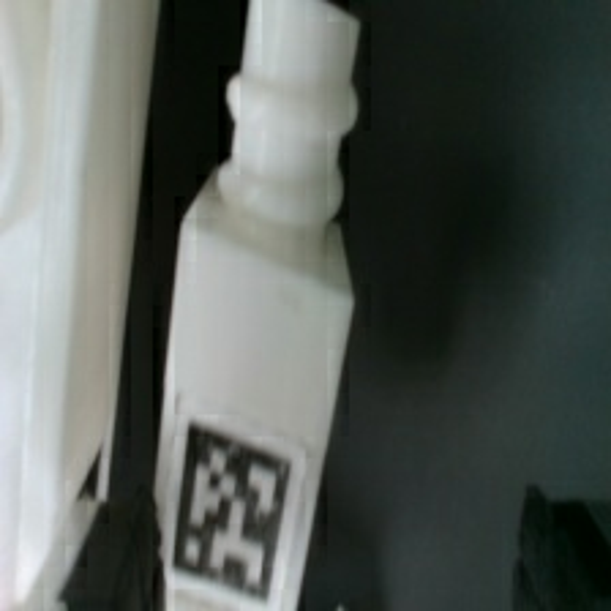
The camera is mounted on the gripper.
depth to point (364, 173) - 0.100 m
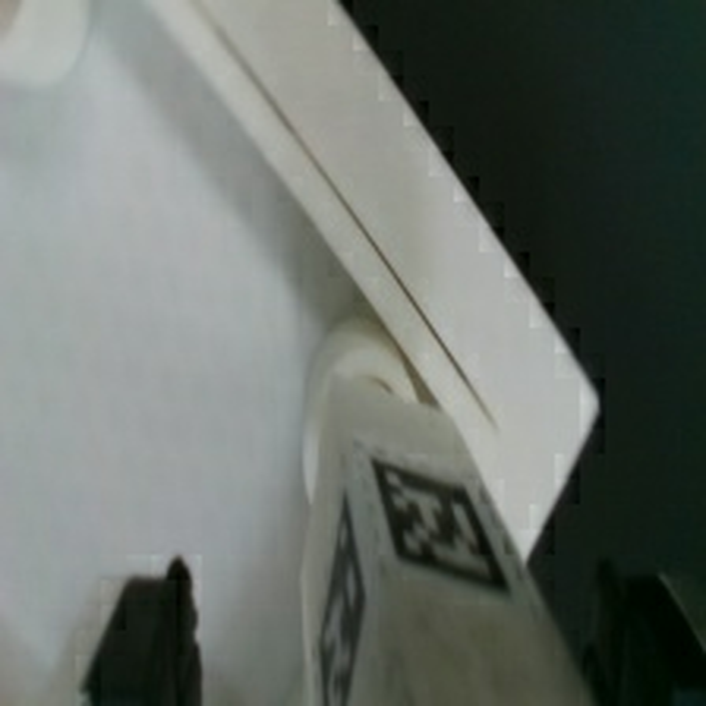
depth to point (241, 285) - 0.149 m
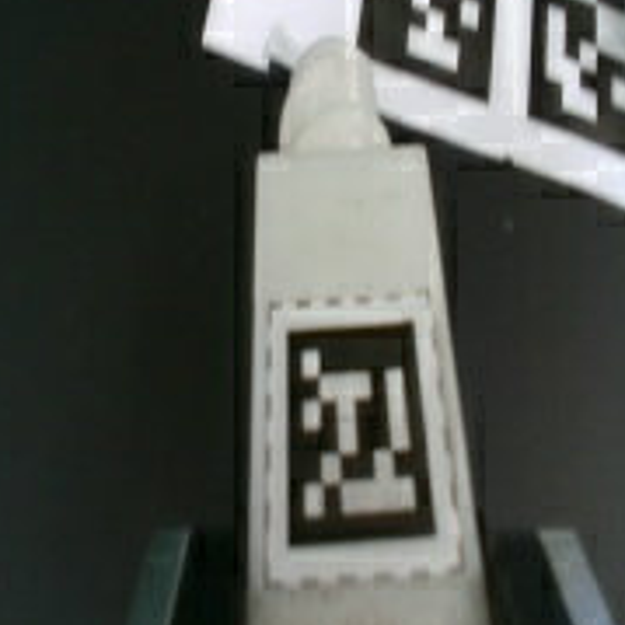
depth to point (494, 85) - 0.184 m
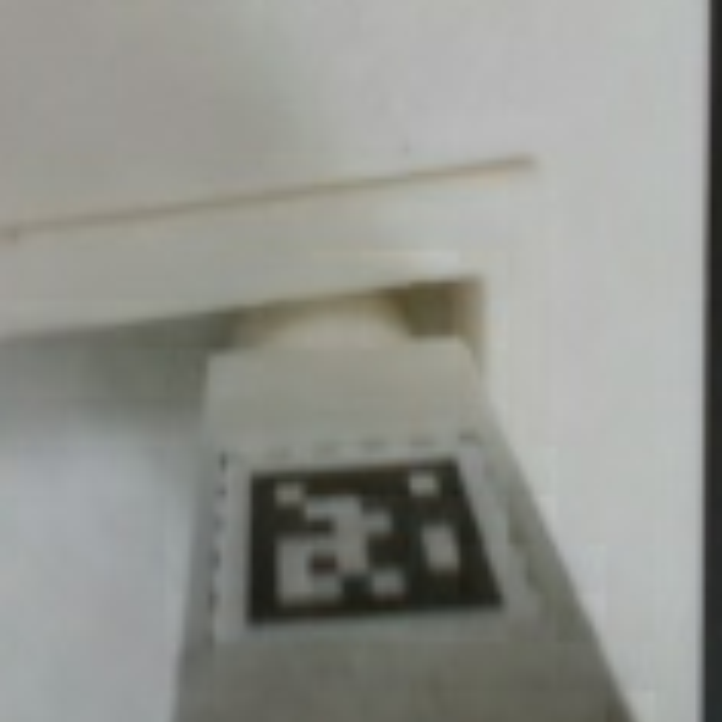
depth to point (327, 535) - 0.081 m
